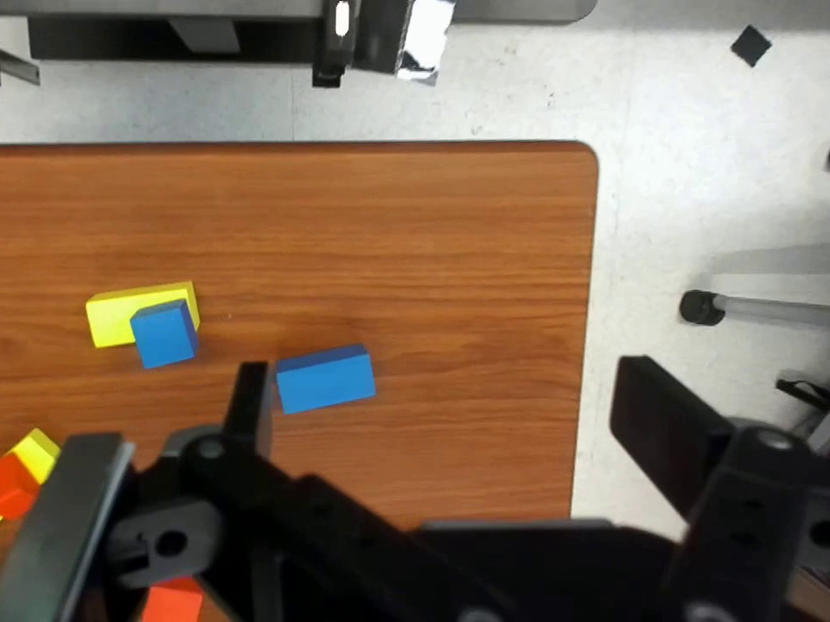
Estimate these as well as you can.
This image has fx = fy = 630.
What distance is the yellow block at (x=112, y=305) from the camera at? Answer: 37.5 cm
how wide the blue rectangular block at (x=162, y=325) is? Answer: 3.2 cm
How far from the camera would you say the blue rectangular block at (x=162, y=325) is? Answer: 34.8 cm
